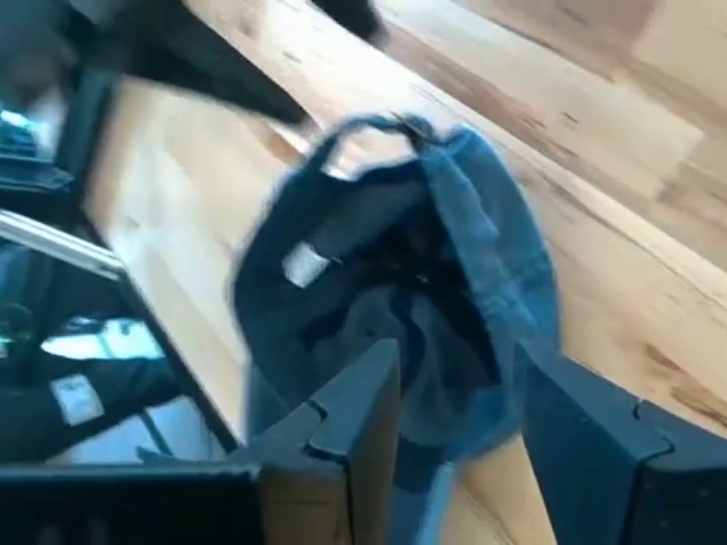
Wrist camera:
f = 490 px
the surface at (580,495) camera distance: 7.1 cm
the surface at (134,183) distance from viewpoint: 52.6 cm
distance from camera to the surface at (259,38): 39.2 cm
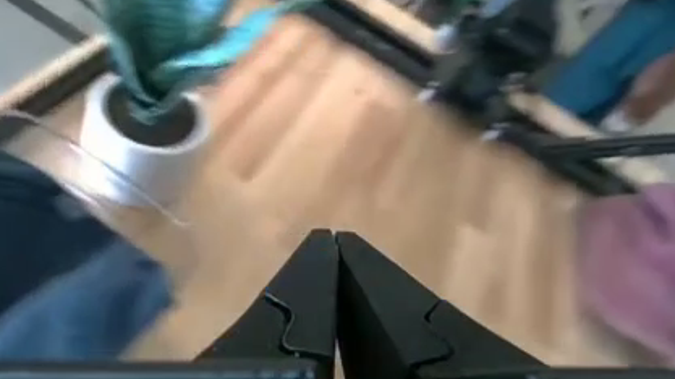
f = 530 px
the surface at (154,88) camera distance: 39.6 cm
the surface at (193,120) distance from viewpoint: 43.8 cm
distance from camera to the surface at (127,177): 40.6 cm
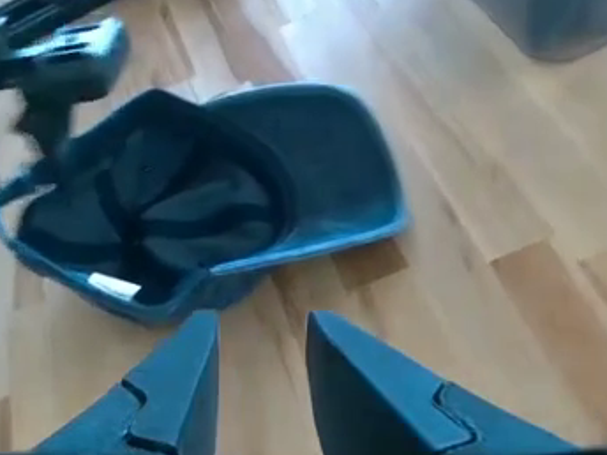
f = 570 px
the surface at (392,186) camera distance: 39.8 cm
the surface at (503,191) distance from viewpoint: 40.7 cm
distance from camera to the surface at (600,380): 33.7 cm
